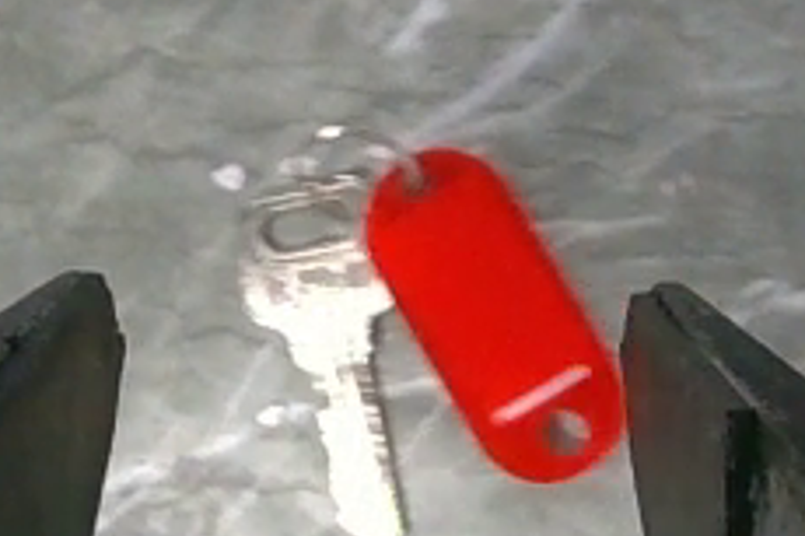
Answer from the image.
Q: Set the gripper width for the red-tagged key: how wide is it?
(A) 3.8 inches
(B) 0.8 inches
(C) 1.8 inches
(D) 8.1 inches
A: (B) 0.8 inches
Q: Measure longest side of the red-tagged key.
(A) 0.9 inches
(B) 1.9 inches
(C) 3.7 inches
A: (B) 1.9 inches
